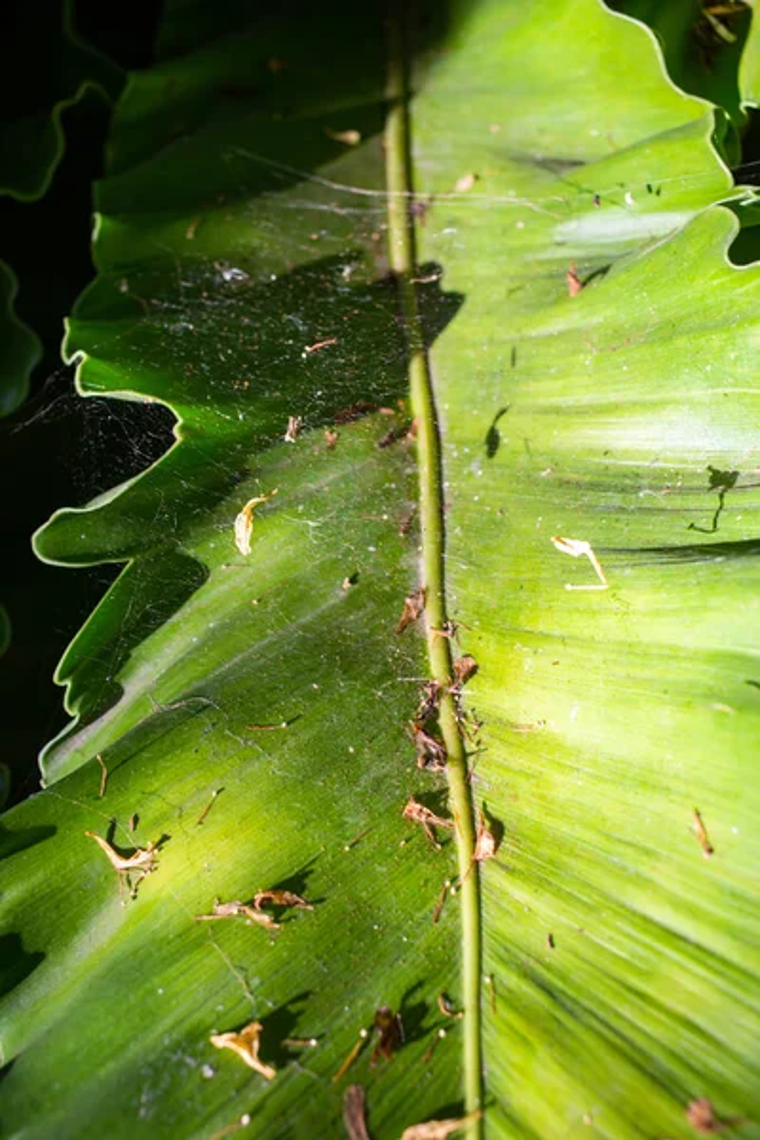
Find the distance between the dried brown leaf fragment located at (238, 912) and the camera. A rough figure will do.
about 11 inches
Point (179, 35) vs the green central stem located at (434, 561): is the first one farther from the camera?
yes
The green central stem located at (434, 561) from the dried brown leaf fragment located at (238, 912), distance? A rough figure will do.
about 4 inches
